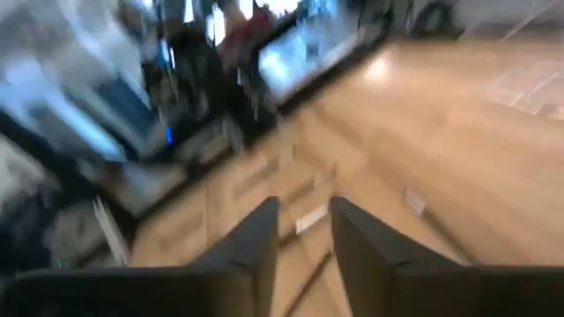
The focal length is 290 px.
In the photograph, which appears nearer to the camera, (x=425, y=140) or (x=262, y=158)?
(x=425, y=140)

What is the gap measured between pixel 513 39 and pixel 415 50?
0.16m

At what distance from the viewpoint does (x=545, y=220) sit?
0.21 metres

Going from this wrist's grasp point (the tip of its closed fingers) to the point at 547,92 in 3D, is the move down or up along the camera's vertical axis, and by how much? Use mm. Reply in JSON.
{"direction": "up", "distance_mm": 87}

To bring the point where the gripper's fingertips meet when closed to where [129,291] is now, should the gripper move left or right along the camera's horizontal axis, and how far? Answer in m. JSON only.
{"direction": "left", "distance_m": 0.029}

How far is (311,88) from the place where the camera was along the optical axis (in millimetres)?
651

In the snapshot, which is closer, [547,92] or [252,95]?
[547,92]

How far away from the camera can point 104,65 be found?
424.7 centimetres

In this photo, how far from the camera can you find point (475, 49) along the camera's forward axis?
418 mm

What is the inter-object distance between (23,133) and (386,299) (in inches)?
27.09

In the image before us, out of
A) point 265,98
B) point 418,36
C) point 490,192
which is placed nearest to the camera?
point 490,192

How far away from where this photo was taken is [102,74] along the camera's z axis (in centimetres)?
425.8

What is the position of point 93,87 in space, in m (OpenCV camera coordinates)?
(-2.776, -1.085, 4.228)

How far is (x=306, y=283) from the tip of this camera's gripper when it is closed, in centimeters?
20.7

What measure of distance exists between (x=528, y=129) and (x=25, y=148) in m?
0.77

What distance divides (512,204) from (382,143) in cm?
17.2

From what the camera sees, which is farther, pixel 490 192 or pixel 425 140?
pixel 425 140

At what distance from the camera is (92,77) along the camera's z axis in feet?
13.84

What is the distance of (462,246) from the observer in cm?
22.8

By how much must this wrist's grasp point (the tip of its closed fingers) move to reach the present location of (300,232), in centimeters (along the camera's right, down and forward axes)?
(1.5, 7.0, 23.6)

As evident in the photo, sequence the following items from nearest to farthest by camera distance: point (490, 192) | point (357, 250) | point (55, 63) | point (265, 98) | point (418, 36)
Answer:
point (357, 250)
point (490, 192)
point (418, 36)
point (265, 98)
point (55, 63)

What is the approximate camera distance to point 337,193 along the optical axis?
1.185 feet

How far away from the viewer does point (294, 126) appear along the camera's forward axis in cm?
58.6

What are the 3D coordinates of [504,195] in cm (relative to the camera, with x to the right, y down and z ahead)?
(19.0, 3.0, 23.9)

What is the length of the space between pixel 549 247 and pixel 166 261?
480 mm

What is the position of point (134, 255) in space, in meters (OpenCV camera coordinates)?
(-0.289, 0.191, 0.565)
